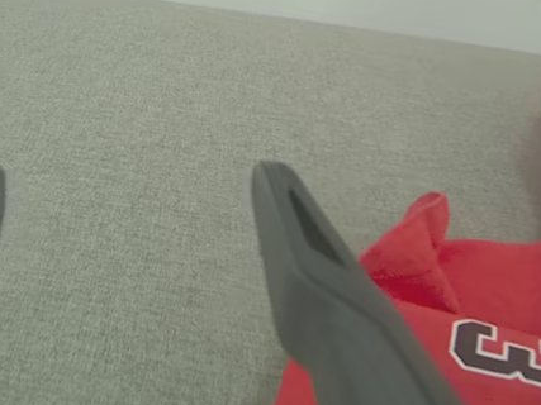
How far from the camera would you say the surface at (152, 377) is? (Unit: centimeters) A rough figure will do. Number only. 20
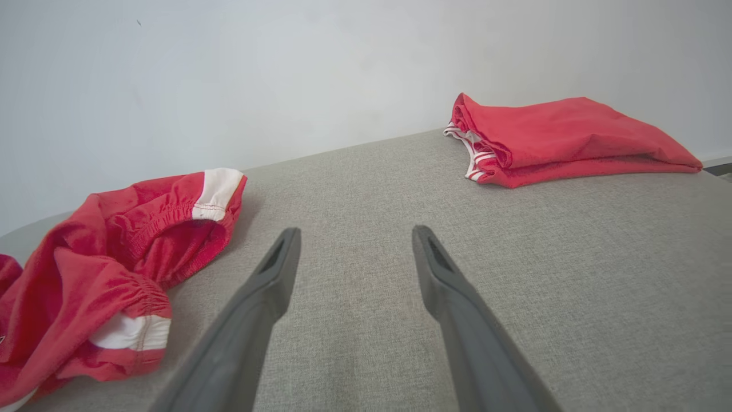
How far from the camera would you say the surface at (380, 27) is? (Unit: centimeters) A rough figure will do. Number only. 49
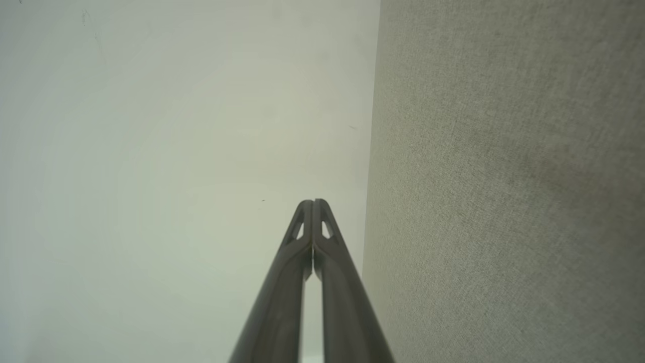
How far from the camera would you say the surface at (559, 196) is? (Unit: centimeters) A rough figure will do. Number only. 12
